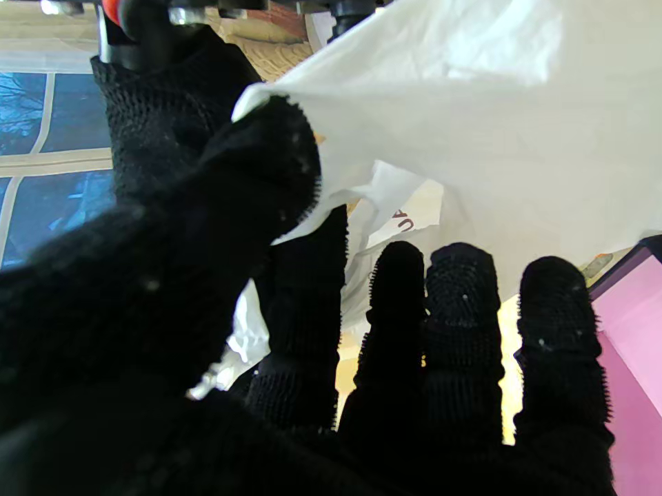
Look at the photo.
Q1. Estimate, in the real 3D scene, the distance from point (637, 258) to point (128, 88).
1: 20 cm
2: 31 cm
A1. 1: 20 cm

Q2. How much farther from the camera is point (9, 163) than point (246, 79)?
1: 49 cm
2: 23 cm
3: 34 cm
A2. 1: 49 cm

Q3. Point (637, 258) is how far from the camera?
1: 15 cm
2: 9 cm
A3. 1: 15 cm

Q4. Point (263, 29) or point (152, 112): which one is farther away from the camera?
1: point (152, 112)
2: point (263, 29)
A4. 2: point (263, 29)

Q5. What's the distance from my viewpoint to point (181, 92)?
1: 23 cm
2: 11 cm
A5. 2: 11 cm

